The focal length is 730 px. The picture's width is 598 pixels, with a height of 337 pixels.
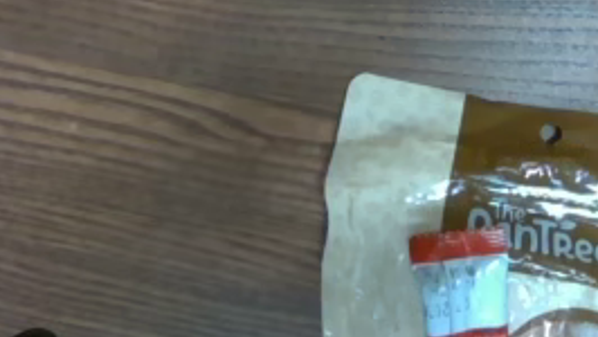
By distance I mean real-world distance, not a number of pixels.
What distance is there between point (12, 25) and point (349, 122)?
0.436 feet

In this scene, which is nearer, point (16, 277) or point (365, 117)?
point (365, 117)

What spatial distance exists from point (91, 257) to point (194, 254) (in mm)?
40

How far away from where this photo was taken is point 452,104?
10.57 inches

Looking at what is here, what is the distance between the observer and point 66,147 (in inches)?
11.86

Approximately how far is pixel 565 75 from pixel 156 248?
0.171 m

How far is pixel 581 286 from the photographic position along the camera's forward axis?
9.59 inches

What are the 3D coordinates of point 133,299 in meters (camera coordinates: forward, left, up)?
(0.305, 0.062, -0.050)

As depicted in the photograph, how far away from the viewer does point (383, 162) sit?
0.865 feet

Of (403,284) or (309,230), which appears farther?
(309,230)

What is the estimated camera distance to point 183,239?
0.298m

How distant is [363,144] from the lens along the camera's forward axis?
0.270 meters

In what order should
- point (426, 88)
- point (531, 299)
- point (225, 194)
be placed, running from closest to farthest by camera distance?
1. point (531, 299)
2. point (426, 88)
3. point (225, 194)

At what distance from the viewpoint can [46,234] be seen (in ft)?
1.009

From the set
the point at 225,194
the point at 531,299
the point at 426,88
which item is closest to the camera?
the point at 531,299

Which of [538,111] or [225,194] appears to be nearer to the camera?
[538,111]

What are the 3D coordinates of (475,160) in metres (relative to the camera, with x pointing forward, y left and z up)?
(0.258, -0.063, 0.003)

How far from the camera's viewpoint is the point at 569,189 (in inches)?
9.87

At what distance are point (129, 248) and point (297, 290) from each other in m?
0.067

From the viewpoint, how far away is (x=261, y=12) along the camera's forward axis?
28.0cm

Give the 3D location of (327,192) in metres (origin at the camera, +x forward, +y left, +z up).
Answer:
(0.271, -0.011, -0.008)

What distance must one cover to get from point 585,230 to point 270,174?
0.392 feet

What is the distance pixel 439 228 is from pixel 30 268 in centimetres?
16.1
